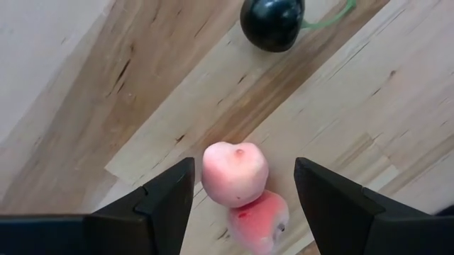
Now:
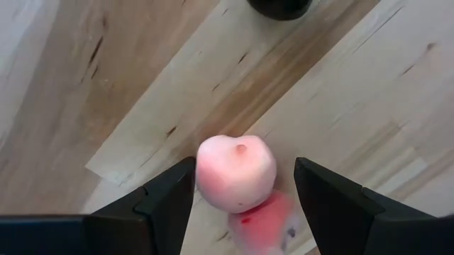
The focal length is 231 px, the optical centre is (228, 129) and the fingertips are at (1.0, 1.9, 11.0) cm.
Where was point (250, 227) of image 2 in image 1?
[246, 221]
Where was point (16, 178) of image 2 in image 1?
[44, 177]
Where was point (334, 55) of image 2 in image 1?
[316, 78]
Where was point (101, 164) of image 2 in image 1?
[118, 165]
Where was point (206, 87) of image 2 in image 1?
[211, 102]
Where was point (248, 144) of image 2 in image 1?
[246, 149]
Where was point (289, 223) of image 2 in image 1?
[279, 218]
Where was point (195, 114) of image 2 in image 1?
[202, 123]
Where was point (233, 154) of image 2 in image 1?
[233, 157]
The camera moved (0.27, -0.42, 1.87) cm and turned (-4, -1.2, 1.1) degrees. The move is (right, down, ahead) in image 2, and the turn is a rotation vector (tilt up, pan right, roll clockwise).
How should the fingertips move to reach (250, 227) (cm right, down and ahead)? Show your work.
Same point in image 1: (246, 221)
Lens distortion: small
Corrected for the turn = (246, 221) rotated by (4, 1.2, -1.1) degrees = (252, 203)
Disparity in y = 203 - 227 = -24 px
Pixels from centre = 203 - 129 = 74 px
Depth = (focal length * move down - pixels from centre * move ahead) / disparity = (231 * (-0.42) - 74 * 1.87) / (-24) = (-97.02 - 138.38) / (-24) = -235.4 / (-24) = 9.8 cm
Right of the camera = (x - centre x) * depth / focal length = (250 - 228) * 9.8 / 231 = 0.9 cm
Down from the camera = (y - centre y) * depth / focal length = (227 - 129) * 9.8 / 231 = 4.2 cm
From the fingertips = (right, down, depth) - fingertips = (0.9, 4.2, 9.8) - (1.0, 1.9, 11.0) = (-0.1, 2.3, -1.2) cm
Between the fingers? maybe
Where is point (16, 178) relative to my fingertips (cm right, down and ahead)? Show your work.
Same point in image 1: (44, 177)
Lens distortion: small
Corrected for the turn = (44, 177) rotated by (4, 1.2, -1.1) degrees = (55, 163)
Disparity in x = 55 - 16 = 39 px
Pixels from centre = 55 - 228 = -173 px
Depth = (focal length * move right - pixels from centre * move ahead) / disparity = (231 * 0.27 - (-173) * 1.87) / 39 = (62.37 - (-323.51)) / 39 = 385.88 / 39 = 9.9 cm
Right of the camera: about -9.2 cm
Down from the camera: about 2.2 cm
From the fingertips = (right, down, depth) - fingertips = (-9.2, 2.2, 9.9) - (1.0, 1.9, 11.0) = (-10.2, 0.3, -1.1) cm
Between the fingers? no
